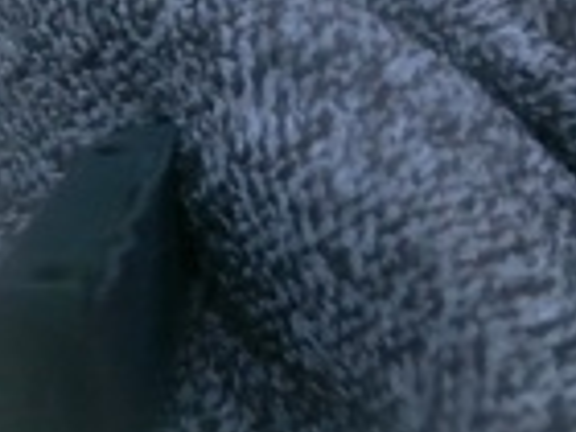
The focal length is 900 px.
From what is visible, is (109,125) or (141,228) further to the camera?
(109,125)

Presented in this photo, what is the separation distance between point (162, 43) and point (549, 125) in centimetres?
4.4

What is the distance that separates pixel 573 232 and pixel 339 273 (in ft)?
0.08

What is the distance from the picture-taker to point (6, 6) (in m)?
0.11

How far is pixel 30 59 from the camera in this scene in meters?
0.11

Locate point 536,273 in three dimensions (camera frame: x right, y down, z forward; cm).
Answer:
(2.3, 0.5, 8.3)

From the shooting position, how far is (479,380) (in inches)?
3.06

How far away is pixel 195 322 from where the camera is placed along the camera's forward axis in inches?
3.76

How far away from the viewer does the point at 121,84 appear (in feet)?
0.33

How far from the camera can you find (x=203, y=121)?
0.10m

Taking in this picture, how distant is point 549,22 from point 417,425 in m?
0.05

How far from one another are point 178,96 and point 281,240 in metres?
0.02

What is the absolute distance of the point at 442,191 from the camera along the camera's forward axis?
0.09 m

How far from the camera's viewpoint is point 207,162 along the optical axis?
9.3 cm

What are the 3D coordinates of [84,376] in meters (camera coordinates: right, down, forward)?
(-0.015, 0.012, 0.068)

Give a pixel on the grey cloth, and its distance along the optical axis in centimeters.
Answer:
(388, 199), 8.5 centimeters
